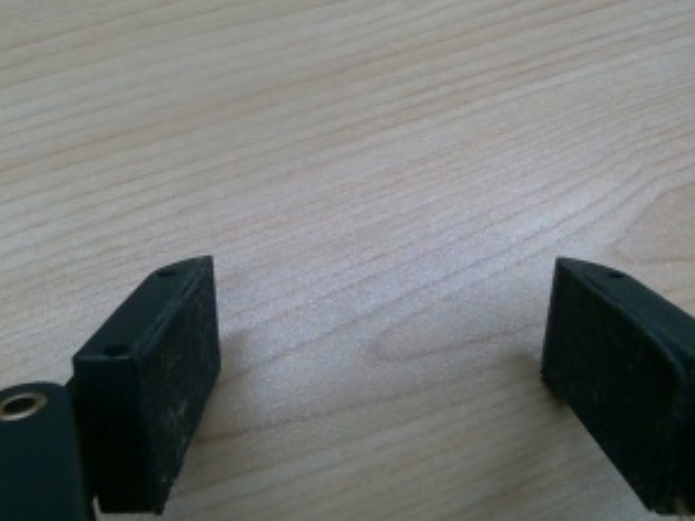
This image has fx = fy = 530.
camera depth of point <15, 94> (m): 0.15
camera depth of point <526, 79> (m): 0.16
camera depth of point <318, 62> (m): 0.16
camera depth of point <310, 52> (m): 0.16
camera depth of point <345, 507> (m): 0.11
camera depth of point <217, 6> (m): 0.17
